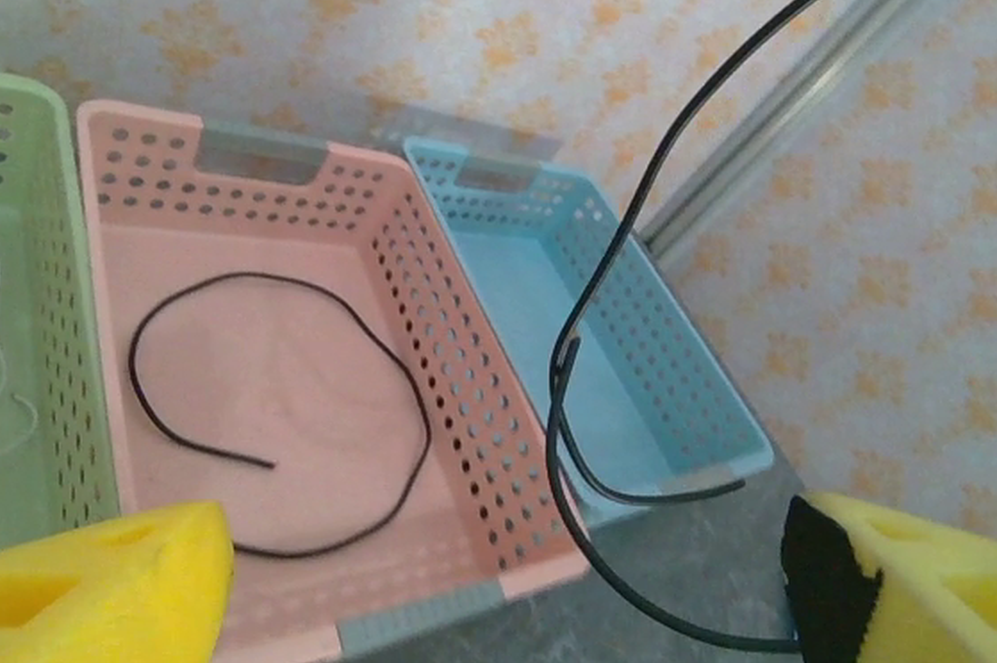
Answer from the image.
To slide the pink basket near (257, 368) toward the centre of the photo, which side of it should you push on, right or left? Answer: left
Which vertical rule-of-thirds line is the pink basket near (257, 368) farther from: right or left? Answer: right
